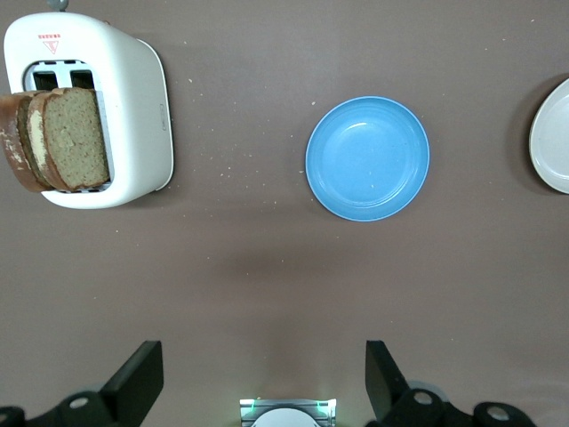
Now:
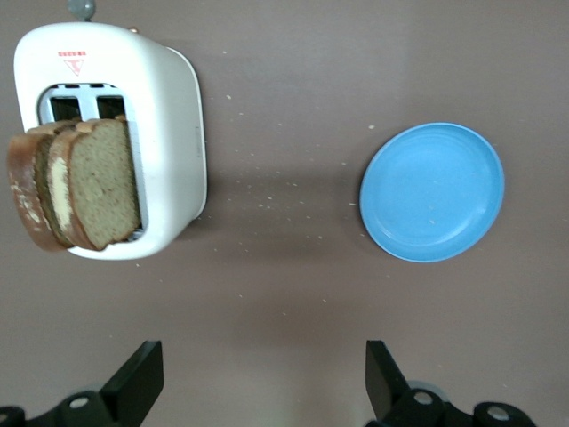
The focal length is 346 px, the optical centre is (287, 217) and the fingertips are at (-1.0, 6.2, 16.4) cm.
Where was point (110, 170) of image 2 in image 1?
[80, 128]
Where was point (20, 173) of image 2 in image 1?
[5, 123]
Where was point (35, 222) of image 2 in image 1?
[18, 162]
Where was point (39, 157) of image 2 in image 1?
[21, 111]
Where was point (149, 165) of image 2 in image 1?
[113, 126]
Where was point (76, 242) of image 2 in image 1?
[51, 180]
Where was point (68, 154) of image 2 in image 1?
[43, 108]
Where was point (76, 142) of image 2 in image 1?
[49, 100]
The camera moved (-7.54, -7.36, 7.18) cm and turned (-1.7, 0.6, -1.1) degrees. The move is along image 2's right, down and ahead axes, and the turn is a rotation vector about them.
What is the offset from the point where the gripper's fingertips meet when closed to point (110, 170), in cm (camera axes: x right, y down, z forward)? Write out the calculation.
In image 1: (80, 128)
Lens distortion: small
Corrected for the turn = (80, 128) rotated by (1.7, -0.6, 1.1) degrees = (75, 112)
Parallax in y = 112 - 170 = -58 px
Pixels from centre = 112 - 217 = -105 px
Depth = (focal length × move down - pixels from centre × move ahead) / parallax = (346 × (-7.36) - (-105) × 7.18) / (-58) = (-2546.56 - (-753.9)) / (-58) = -1792.66 / (-58) = 30.9 cm
Right of the camera = (x - centre x) × depth / focal length = (110 - 287) × 30.9 / 346 = -15.8 cm
Down from the camera = (y - centre y) × depth / focal length = (170 - 217) × 30.9 / 346 = -4.2 cm
From the fingertips = (right, down, depth) - fingertips = (-15.8, -4.2, 30.9) - (-1.0, 6.2, 16.4) = (-14.8, -10.4, 14.5) cm
Is that point where the fingertips would close? no
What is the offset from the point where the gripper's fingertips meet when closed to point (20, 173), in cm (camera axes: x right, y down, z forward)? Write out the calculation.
In image 1: (5, 123)
Lens distortion: small
Corrected for the turn = (5, 123) rotated by (1.7, -0.6, 1.1) degrees = (-2, 105)
Parallax in y = 105 - 173 = -68 px
Pixels from centre = 105 - 217 = -112 px
Depth = (focal length × move down - pixels from centre × move ahead) / parallax = (346 × (-7.36) - (-112) × 7.18) / (-68) = (-2546.56 - (-804.16)) / (-68) = -1742.4 / (-68) = 25.6 cm
Right of the camera ≈ -20.0 cm
Down from the camera ≈ -3.2 cm
From the fingertips = (right, down, depth) - fingertips = (-20.0, -3.2, 25.6) - (-1.0, 6.2, 16.4) = (-19.0, -9.4, 9.2) cm
Is that point where the fingertips would close? no
